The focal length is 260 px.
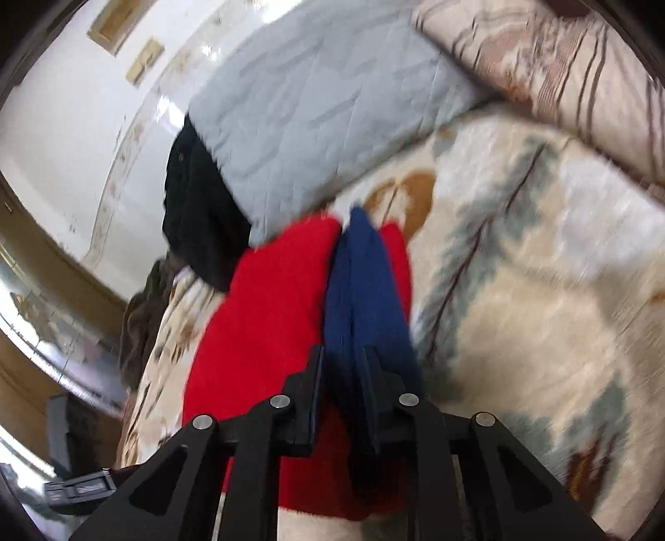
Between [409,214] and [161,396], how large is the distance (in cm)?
52.2

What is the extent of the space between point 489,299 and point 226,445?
14.8 cm

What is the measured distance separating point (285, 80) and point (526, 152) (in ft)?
1.127

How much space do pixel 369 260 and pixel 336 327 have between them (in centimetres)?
5.7

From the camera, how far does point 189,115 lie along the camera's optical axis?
35.5 cm

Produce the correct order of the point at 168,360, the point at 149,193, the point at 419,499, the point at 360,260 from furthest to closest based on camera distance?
the point at 149,193 → the point at 168,360 → the point at 360,260 → the point at 419,499

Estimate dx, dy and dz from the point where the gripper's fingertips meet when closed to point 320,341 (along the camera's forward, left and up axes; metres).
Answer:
(0.018, 0.011, 0.004)

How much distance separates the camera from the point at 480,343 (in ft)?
0.399

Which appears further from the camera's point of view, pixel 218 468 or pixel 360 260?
pixel 360 260

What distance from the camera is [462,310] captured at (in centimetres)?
14.2

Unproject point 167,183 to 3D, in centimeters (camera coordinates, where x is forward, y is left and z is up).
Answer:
(62.2, 52.8, 31.6)

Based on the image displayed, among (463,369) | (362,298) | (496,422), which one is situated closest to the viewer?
(496,422)

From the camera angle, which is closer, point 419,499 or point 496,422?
point 419,499

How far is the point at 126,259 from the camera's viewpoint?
94.8cm

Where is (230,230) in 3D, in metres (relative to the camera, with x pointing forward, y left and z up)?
(0.433, 0.194, 0.100)

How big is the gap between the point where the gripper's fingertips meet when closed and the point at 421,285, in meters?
0.084

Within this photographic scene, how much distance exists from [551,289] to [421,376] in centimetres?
9.0

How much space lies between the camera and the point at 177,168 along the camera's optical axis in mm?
587

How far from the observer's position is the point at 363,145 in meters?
0.307

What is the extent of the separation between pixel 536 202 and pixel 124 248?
54.87 inches

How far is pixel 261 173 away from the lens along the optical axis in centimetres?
34.8

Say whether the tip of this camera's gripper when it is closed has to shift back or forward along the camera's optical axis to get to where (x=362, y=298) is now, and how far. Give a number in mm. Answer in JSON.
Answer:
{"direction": "forward", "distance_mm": 28}

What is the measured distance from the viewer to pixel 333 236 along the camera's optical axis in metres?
0.208

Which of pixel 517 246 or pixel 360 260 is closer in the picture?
pixel 517 246

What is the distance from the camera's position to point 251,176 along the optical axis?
1.165 ft

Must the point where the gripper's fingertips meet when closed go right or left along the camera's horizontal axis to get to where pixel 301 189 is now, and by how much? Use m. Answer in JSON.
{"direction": "left", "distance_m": 0.052}

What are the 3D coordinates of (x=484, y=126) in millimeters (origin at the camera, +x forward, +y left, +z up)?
(213, -166, 178)
